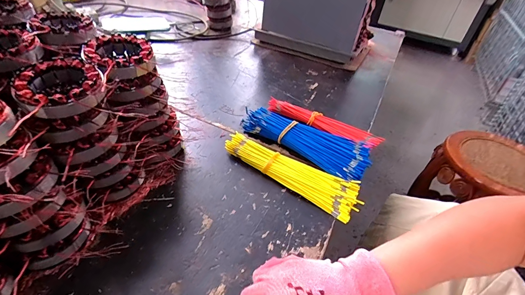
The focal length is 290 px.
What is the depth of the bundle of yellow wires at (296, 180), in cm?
49.5
